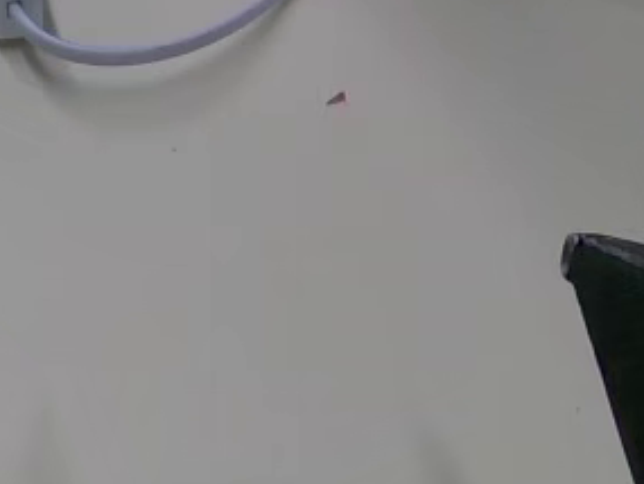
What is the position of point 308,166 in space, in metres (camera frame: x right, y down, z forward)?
(-0.004, -0.019, 0.229)

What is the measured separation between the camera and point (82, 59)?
22.7cm

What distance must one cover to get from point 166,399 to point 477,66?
136 millimetres

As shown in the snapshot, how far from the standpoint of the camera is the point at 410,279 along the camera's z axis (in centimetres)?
21.9

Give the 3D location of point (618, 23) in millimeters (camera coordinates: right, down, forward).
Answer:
(90, -67, 288)

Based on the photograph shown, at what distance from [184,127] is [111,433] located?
8.3 cm

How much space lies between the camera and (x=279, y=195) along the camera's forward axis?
0.223 metres

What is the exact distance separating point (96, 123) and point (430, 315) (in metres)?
0.095

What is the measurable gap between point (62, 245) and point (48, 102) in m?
0.043

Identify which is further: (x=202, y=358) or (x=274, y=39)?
(x=274, y=39)

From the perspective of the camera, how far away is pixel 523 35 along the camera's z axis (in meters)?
0.275

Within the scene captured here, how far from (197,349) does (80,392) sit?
0.090 ft

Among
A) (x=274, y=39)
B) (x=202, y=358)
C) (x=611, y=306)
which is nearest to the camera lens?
(x=611, y=306)

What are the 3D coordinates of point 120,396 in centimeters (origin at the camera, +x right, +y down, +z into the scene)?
(-4.2, 3.3, 18.6)

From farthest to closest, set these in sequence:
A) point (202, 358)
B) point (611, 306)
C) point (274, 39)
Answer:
1. point (274, 39)
2. point (202, 358)
3. point (611, 306)

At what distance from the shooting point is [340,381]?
200 mm

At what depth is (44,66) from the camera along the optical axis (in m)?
0.227

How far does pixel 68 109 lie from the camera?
0.222 metres

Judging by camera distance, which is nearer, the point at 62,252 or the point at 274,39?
the point at 62,252

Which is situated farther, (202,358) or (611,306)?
(202,358)

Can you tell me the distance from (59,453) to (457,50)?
0.526 feet

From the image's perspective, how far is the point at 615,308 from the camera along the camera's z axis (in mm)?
101

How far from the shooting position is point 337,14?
0.261m
